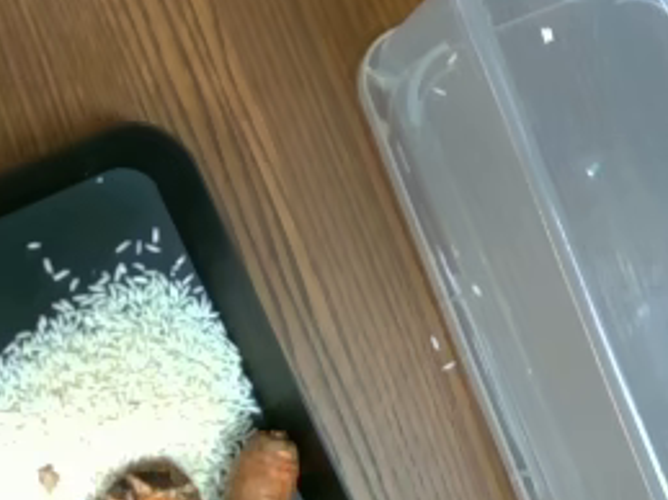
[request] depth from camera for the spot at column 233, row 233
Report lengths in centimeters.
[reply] approx. 34.8 centimeters
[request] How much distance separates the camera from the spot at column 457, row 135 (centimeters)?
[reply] approx. 36.4 centimeters
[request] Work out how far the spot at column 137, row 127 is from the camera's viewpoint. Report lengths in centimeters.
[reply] approx. 33.2 centimeters
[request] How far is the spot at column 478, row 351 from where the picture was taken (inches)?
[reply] approx. 14.9 inches
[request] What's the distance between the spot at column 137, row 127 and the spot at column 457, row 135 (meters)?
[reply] approx. 0.133 meters
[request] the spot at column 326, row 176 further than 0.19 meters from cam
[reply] yes
